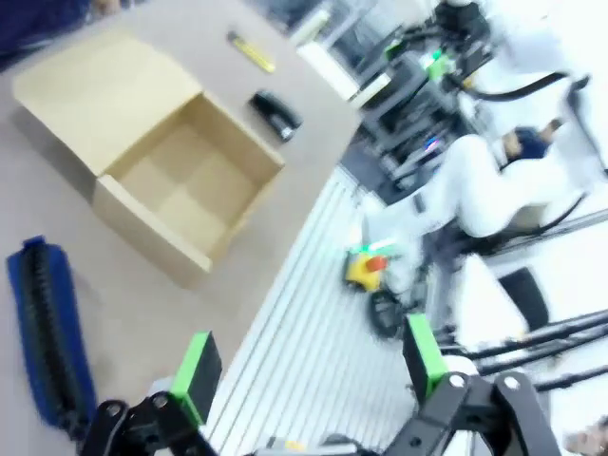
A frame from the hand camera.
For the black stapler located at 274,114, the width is 5 centimeters.
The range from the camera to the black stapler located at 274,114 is 68 centimeters.
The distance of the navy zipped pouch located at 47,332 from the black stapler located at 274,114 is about 57 centimeters.
